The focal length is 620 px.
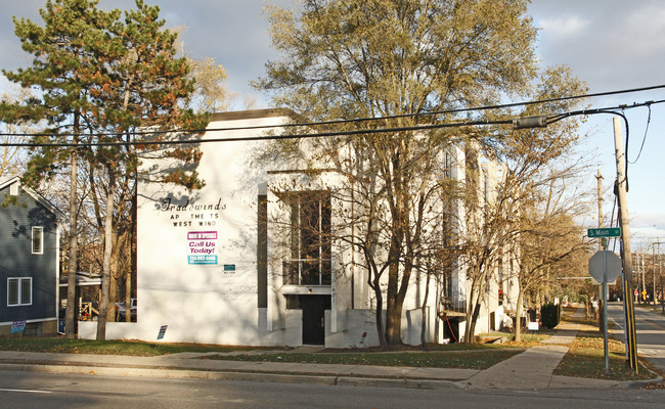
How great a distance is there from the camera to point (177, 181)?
84.5 feet

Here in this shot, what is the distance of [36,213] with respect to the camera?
37.1 metres

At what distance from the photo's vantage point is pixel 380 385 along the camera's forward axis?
1305 cm

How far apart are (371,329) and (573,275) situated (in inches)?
988

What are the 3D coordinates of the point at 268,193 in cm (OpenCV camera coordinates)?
(-248, -42, 2414)

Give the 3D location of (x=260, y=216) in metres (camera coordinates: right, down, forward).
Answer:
(-2.91, 0.47, 25.05)

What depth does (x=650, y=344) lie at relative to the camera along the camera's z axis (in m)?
30.3

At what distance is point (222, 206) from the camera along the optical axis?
26.3m

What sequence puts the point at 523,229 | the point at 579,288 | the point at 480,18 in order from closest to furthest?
the point at 480,18
the point at 523,229
the point at 579,288

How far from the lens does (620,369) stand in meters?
14.9

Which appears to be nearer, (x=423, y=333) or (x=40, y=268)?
(x=423, y=333)

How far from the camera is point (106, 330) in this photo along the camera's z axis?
27734mm

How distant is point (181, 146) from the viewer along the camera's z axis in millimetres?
26469

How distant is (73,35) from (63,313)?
71.8ft

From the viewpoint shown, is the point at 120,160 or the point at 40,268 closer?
the point at 120,160

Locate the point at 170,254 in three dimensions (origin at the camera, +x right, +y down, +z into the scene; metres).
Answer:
(-7.09, 2.17, 27.17)

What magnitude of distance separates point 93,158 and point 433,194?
13992mm

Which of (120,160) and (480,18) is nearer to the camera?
(480,18)

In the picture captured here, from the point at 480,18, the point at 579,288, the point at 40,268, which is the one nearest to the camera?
the point at 480,18

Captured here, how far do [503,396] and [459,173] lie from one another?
17.9 metres

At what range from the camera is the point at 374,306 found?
25.3 meters

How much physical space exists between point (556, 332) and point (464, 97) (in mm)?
23694

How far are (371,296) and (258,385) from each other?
12.7 m
